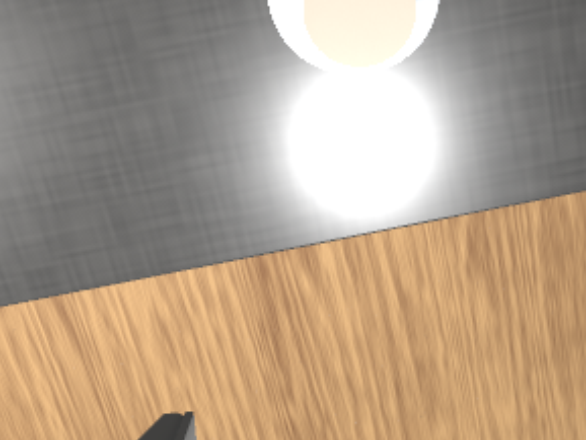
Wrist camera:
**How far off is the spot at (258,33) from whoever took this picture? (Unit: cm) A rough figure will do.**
about 36 cm

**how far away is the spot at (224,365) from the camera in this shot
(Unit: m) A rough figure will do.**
about 1.21 m

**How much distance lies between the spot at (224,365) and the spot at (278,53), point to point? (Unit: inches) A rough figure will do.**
about 36 in

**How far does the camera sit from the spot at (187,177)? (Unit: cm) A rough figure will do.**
about 39 cm

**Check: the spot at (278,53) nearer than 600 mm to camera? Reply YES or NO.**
YES

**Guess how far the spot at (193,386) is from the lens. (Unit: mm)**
about 1226 mm

